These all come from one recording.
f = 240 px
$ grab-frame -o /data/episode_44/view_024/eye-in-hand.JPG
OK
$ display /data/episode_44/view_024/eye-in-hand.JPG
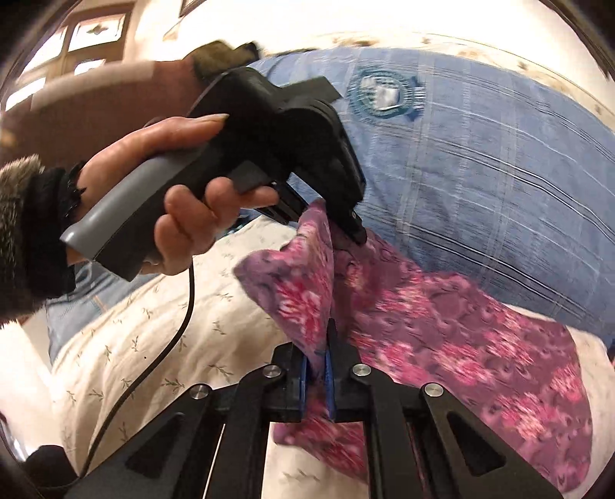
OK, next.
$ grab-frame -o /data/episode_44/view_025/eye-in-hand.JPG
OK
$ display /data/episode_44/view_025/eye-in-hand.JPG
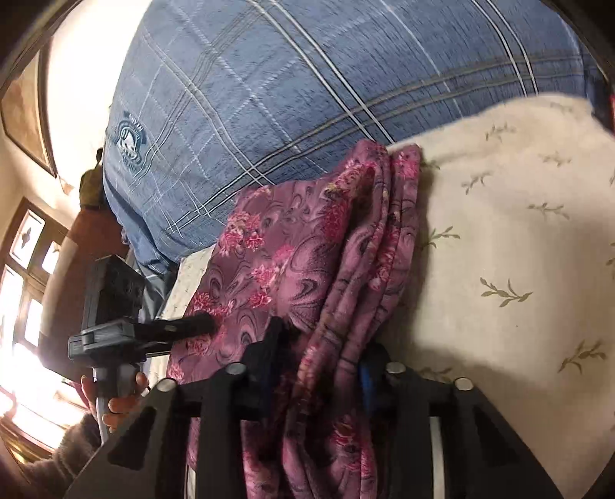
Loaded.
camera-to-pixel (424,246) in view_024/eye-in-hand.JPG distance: 12 in
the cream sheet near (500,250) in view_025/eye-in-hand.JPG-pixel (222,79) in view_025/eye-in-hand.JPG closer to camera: the cream sheet near (500,250) in view_025/eye-in-hand.JPG
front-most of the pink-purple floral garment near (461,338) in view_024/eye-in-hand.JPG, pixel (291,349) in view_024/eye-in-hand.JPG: pixel (291,349) in view_024/eye-in-hand.JPG
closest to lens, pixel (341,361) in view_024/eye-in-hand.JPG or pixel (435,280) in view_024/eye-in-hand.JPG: pixel (341,361) in view_024/eye-in-hand.JPG
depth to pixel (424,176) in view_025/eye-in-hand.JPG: 5 in
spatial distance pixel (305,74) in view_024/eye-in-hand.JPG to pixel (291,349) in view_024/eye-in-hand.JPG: 19 in
